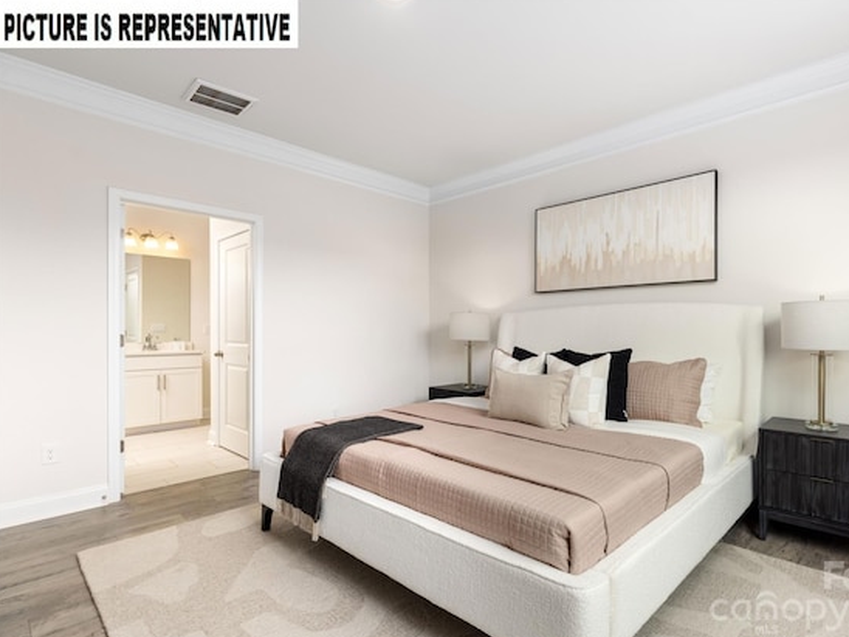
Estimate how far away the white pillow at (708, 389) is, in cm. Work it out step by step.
Edge pixels: (708, 361), (703, 425)
True size ≈ 38.8 cm
Size in pixels = √((708 - 703)² + (425 - 361)²) = 64 px
Focal length ≈ 480 px
Depth = focal length · true size / size in pixels = 480 · 38.8 / 64 = 291.0 cm
